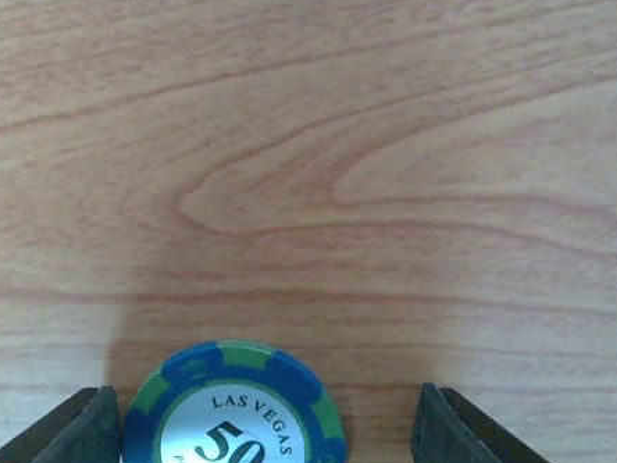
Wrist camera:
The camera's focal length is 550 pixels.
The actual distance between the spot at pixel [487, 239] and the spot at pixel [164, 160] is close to 57mm.
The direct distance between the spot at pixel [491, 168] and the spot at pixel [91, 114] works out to 68mm.
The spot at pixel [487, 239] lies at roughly 96mm from the camera.
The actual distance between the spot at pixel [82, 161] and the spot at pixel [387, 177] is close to 52mm.
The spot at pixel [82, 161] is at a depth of 90mm.
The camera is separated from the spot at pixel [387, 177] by 93mm.
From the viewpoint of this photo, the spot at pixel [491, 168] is 94mm away.
